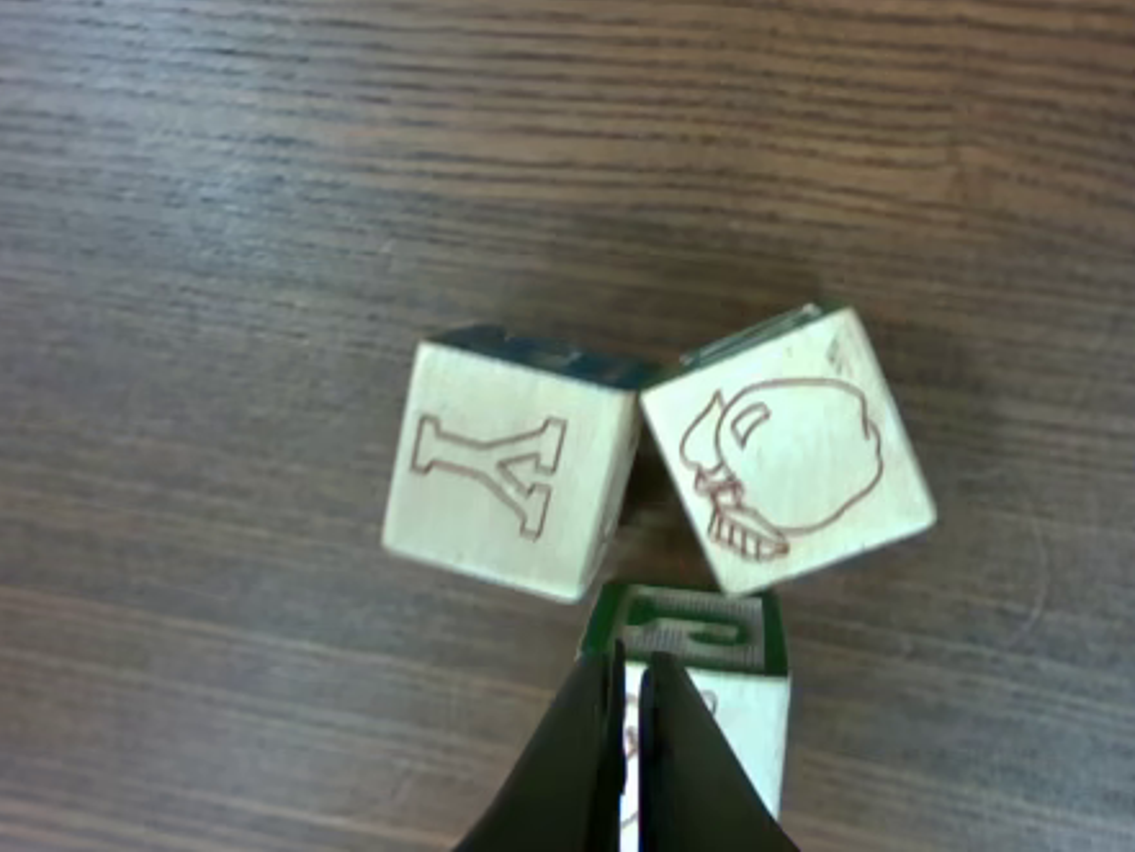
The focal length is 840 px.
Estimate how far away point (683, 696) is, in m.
0.079
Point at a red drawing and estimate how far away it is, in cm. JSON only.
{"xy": [778, 449], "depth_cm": 10.6}
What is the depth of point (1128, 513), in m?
0.131
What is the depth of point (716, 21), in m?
0.127
